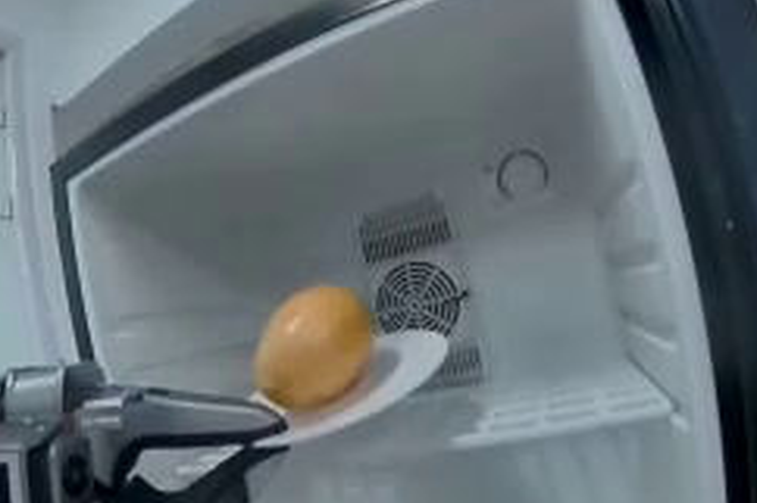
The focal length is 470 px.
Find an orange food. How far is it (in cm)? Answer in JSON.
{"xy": [314, 348], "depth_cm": 26.2}
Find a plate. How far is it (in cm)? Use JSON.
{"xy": [405, 360], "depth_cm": 28.5}
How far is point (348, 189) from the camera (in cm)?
44.6
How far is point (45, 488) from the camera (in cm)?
16.0
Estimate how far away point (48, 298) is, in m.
1.29
